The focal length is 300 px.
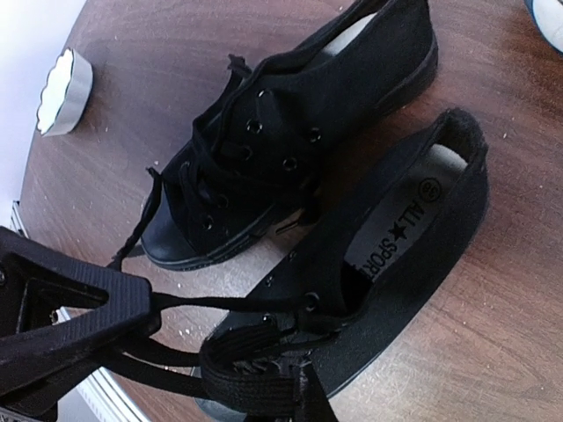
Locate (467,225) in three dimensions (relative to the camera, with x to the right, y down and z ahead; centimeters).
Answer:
(7.9, 0.7, 11.3)

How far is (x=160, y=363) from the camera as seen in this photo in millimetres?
89

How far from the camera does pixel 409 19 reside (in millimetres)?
118

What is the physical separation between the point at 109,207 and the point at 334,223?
28.0cm

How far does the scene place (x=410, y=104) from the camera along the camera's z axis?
169 mm

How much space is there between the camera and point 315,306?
125 millimetres

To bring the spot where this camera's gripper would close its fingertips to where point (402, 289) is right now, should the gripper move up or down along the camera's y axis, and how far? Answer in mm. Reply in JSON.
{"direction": "up", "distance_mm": 18}

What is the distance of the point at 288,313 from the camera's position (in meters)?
0.126

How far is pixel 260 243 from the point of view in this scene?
0.211 meters

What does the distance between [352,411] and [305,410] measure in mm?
153

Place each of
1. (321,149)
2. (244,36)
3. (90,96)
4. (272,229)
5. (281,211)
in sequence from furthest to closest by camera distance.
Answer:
(90,96), (244,36), (272,229), (281,211), (321,149)

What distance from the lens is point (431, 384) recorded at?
0.153 meters

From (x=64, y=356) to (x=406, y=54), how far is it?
19.3 cm

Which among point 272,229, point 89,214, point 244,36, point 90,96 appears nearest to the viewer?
point 272,229

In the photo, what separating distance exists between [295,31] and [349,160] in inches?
4.57

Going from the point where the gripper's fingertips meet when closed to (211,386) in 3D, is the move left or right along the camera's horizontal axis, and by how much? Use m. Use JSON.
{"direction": "left", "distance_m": 0.023}

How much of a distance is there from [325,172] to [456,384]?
166 millimetres

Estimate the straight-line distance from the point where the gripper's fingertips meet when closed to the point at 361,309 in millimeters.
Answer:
41

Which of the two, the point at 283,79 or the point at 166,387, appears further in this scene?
the point at 283,79

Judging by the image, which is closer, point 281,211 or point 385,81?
point 385,81

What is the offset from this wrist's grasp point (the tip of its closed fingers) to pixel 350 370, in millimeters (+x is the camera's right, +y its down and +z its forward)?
(34, 35, 54)

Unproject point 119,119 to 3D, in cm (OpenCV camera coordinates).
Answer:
(-19.7, -10.6, 30.4)

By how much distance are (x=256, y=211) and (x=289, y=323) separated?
71 millimetres

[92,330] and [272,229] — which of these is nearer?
[92,330]

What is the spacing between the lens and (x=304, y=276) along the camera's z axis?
134 millimetres

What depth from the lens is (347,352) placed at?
140mm

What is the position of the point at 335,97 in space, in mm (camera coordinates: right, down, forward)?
(24, -55, 139)
